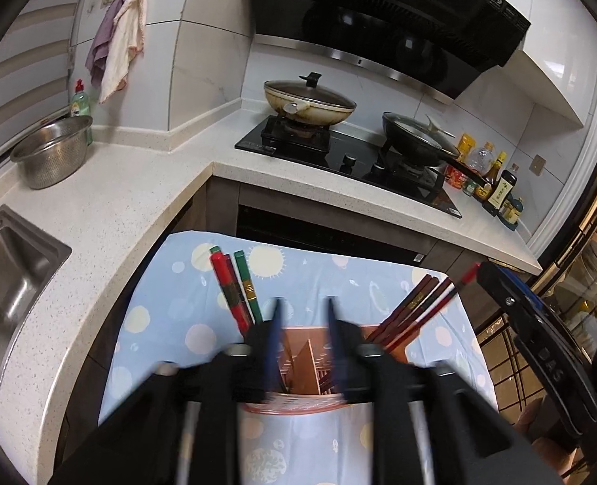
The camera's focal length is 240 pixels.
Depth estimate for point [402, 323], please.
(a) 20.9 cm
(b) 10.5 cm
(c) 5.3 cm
a

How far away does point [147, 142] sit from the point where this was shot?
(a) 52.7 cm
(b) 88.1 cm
a

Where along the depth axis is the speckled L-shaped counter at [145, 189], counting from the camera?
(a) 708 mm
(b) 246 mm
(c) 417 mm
c

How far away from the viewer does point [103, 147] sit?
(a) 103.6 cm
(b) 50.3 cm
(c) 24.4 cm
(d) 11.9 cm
b

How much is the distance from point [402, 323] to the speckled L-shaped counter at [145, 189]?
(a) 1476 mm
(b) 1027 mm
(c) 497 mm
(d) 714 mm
c

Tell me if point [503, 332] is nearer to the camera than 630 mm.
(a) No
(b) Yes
a

